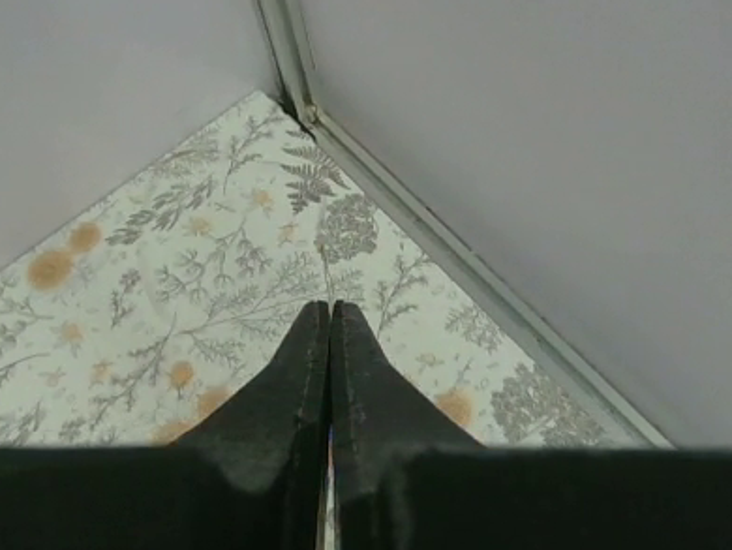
The spot at pixel [704, 134] closer than the spot at pixel [370, 109]? True or false?
true
Distance from the spot at pixel [320, 30] to the spot at pixel [169, 513]? Answer in mm. No need to be exact. Don't use digits.
six hundred ten millimetres
I need the actual distance from the spot at pixel [704, 134] to the spot at pixel [370, 109], not the on-screen one. Answer in mm. No need to be exact. Don't use digits.
three hundred forty-two millimetres
What's the z-distance of the spot at pixel [511, 38] from the camera? Answer in mm. No need to be exact. Don't use digits.
three hundred ninety-three millimetres
Under 230 millimetres from the camera, the spot at pixel [633, 355]? True or false?
false
What is the distance between the camera and the spot at pixel [169, 513]? Answer in mm. No need to be exact. Don't use digits.
thirty-two millimetres
How far away does the spot at pixel [100, 301] sit from the point where this was shot? Answer in mm. No need to be exact. Don't use digits.
six hundred eleven millimetres
